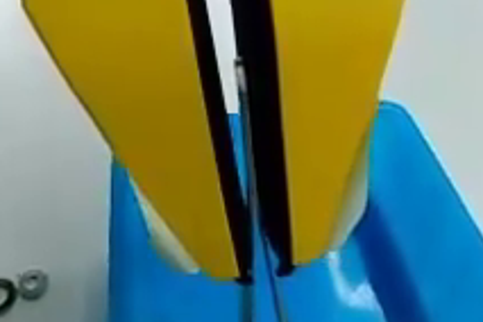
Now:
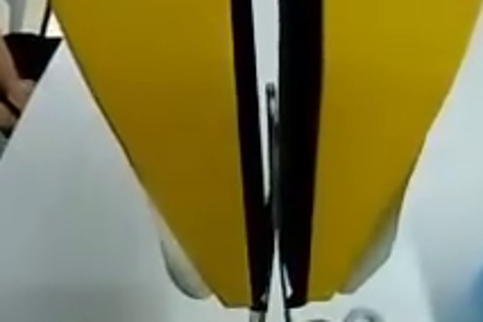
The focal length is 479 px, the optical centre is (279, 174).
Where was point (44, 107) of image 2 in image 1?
out of view
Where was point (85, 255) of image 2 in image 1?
out of view
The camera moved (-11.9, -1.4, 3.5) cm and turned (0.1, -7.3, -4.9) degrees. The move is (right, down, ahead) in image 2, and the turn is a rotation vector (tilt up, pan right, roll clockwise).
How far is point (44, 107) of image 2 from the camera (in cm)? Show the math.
In image 1: out of view, so can't triangulate
Estimated depth ≈ 26.1 cm
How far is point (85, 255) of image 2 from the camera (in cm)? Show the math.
In image 1: out of view, so can't triangulate
Estimated depth ≈ 18.5 cm
